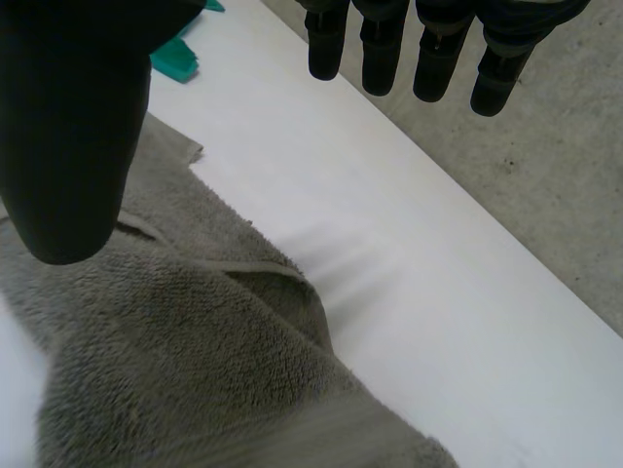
Prompt: I want to know how far the towel at <196, 362> is from the point at <360, 265>. Give it in cm. Round it. Use a full sentence.
Response: From the towel at <196, 362> to the point at <360, 265> it is 19 cm.

Prompt: How far away from the viewer does the towel at <196, 362> sit in cm? Round it. Use a full sentence.
Response: The towel at <196, 362> appears at a camera distance of 18 cm.

Prompt: Along the viewing direction, how far away is the point at <537, 196> in cm? Round it. Use a full sentence.
Response: The point at <537, 196> appears at a camera distance of 57 cm.

Prompt: Tell me the distance from the viewpoint to the point at <362, 236>. Give it in cm. Round it. Use a full sentence.
Response: The estimated depth of the point at <362, 236> from the camera is 37 cm.

Prompt: Tell me which of the point at <62, 278> and the point at <360, 265> sits nearer to the lens. Use a full sentence.
Response: Of the point at <62, 278> and the point at <360, 265>, the shallower in depth is the point at <62, 278>.

